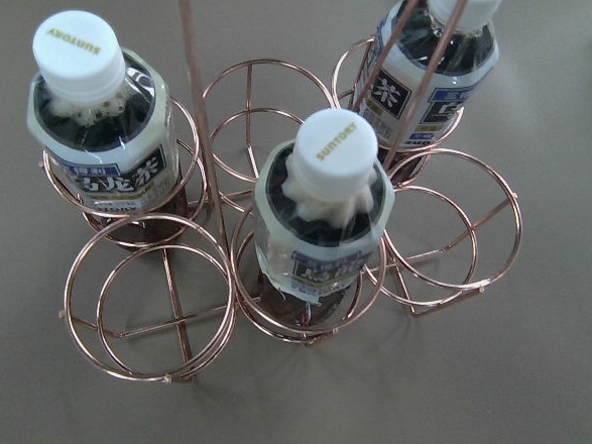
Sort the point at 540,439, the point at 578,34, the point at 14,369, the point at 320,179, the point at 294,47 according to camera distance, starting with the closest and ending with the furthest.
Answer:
the point at 320,179
the point at 14,369
the point at 540,439
the point at 294,47
the point at 578,34

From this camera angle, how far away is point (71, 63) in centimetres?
17.0

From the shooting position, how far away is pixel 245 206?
0.388 meters

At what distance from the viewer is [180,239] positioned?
0.372 m

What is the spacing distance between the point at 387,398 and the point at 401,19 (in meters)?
0.264

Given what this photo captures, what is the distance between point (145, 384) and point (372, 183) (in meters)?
0.237

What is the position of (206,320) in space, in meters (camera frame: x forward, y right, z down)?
(0.354, -0.068, 0.074)

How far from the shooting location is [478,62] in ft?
0.759

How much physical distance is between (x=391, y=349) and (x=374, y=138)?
9.24 inches

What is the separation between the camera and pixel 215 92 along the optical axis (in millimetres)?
421

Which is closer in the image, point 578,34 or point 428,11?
point 428,11

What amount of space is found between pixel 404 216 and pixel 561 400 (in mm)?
183

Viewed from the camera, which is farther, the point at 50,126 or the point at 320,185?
the point at 50,126

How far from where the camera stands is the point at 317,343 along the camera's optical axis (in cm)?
35.6

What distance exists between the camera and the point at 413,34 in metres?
0.228

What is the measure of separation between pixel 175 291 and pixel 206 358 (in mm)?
78

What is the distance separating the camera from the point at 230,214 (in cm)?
38.5

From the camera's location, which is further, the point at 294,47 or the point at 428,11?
the point at 294,47

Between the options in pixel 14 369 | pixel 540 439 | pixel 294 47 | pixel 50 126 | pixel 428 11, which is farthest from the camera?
pixel 294 47

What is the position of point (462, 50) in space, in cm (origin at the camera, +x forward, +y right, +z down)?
(22.5, 7.9, -8.2)

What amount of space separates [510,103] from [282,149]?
13.11 inches

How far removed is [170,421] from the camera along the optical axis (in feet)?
1.078

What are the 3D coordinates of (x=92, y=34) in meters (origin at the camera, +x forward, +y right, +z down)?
(0.174, -0.076, -0.070)
